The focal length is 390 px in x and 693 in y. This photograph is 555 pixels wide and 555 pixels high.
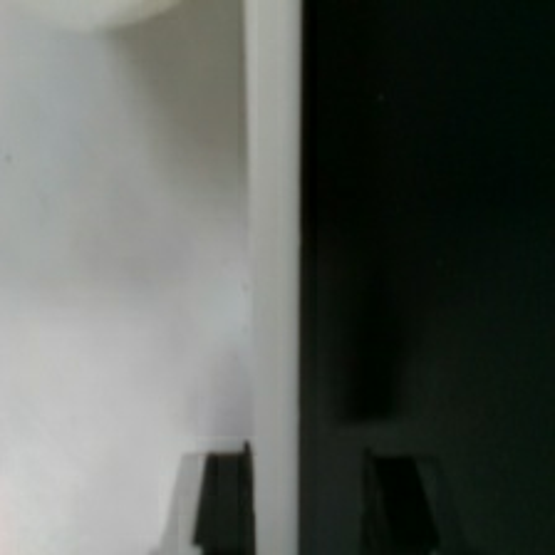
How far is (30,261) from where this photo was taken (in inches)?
3.20

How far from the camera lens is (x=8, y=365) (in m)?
0.085

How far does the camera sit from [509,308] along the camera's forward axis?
88 millimetres

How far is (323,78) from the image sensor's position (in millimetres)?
78

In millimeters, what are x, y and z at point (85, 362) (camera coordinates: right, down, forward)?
(-43, 11, 86)

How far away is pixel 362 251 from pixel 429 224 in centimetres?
1.4

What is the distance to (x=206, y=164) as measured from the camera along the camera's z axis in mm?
79

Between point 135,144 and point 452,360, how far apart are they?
7.4cm

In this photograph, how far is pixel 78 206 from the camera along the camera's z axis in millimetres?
79

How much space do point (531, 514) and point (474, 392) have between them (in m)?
0.027

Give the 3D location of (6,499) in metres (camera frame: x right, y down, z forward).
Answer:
(-0.064, 0.030, 0.091)

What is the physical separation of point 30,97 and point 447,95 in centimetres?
8.1

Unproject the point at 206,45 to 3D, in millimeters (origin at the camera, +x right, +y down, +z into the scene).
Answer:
(-14, -24, 74)

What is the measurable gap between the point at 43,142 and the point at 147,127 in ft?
0.067

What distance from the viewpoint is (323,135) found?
0.080m

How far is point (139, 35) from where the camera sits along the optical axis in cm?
7.4

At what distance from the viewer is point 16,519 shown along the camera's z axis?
9.2 cm
